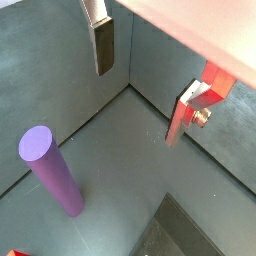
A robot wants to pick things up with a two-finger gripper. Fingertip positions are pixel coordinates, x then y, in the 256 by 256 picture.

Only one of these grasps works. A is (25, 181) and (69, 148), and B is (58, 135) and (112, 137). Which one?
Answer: A

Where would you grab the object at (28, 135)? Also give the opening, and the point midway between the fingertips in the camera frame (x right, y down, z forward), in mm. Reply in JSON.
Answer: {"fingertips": [[25, 183], [67, 143]], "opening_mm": 55, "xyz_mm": [-90, 29, 181]}

